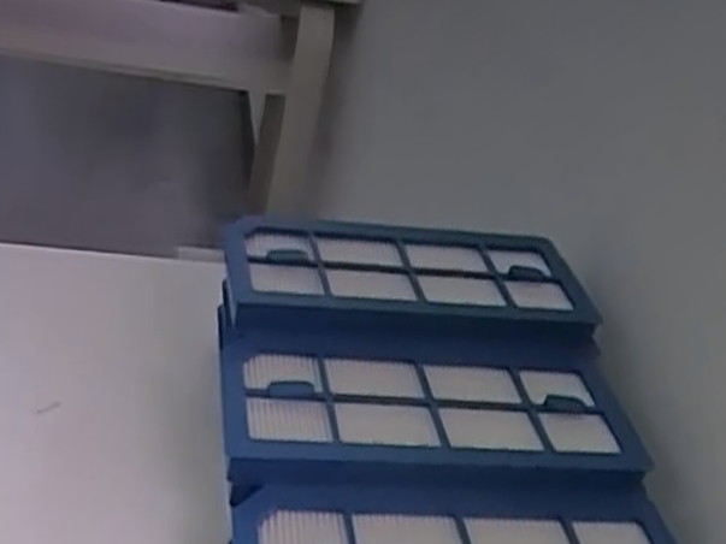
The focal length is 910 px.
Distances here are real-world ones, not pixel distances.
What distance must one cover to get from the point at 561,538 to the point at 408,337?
0.12 m

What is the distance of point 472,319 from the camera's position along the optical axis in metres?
0.49

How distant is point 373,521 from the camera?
1.340 ft

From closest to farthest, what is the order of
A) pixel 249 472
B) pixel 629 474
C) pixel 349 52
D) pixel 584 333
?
pixel 249 472
pixel 629 474
pixel 584 333
pixel 349 52

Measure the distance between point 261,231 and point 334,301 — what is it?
7.3 cm

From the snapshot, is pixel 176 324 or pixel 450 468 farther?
pixel 176 324

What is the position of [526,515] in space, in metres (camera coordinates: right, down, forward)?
(0.077, 0.114, 0.430)

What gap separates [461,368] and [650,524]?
0.12 metres

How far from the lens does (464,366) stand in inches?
19.10

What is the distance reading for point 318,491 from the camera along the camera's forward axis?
409 millimetres

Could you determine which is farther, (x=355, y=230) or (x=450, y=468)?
(x=355, y=230)

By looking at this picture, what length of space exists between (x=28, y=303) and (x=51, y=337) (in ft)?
0.08

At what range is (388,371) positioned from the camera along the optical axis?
18.62 inches

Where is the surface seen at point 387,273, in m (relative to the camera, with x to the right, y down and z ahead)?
(0.013, 0.001, 0.506)

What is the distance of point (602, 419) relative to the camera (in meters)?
0.47

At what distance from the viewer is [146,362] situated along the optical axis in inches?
20.43

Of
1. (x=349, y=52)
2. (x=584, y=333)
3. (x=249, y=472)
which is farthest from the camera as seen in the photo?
(x=349, y=52)

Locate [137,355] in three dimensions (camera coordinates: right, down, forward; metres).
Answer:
(-0.130, 0.048, 0.523)

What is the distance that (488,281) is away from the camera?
1.743 ft

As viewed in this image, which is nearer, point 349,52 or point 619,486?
point 619,486

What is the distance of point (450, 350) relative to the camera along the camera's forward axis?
481 millimetres

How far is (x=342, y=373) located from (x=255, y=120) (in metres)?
1.19

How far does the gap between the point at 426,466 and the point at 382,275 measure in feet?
0.41
